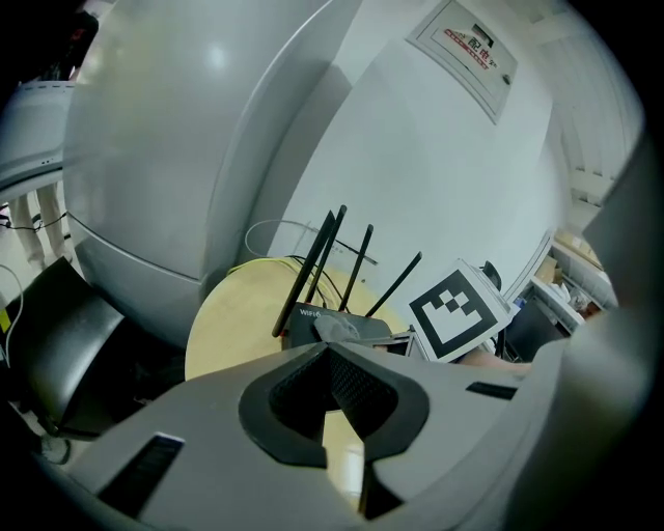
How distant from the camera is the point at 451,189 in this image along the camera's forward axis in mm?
484

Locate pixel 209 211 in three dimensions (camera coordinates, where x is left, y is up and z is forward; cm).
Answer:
(19.3, 8.3, 20.7)

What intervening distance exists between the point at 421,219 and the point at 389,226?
0.136 meters

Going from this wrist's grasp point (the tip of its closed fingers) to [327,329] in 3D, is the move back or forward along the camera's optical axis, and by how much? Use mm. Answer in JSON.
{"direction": "forward", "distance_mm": 128}

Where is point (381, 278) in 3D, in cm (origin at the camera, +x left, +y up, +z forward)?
(-22.5, -7.0, 66.4)

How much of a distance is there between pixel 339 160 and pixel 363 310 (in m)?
0.479

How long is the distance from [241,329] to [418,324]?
0.818 feet

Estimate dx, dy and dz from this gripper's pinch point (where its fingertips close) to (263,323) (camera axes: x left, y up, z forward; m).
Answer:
(0.126, -0.054, 0.144)

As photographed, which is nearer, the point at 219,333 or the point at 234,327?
the point at 219,333

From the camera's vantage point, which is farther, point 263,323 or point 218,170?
point 263,323

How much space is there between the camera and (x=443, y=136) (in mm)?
392

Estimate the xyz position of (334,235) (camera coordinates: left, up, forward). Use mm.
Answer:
(-7, 41, 235)

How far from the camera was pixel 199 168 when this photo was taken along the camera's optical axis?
16.8 centimetres

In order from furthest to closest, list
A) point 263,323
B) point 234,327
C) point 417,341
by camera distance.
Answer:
point 263,323, point 234,327, point 417,341

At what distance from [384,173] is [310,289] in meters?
0.451

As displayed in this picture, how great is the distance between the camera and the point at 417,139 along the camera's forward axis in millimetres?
407

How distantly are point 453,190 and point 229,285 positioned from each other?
78.5 cm

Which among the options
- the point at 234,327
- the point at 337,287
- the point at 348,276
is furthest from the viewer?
the point at 348,276

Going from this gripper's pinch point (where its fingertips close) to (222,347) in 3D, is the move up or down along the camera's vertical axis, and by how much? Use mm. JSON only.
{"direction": "down", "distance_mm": 70}

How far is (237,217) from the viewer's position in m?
0.440

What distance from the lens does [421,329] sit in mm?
110

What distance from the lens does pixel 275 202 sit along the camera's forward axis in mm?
673

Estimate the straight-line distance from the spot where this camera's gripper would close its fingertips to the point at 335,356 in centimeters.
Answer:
2.4

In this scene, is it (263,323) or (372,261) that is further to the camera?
(372,261)

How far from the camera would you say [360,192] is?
1.642 feet

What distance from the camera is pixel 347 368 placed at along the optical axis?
75 mm

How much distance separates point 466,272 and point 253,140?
0.391 m
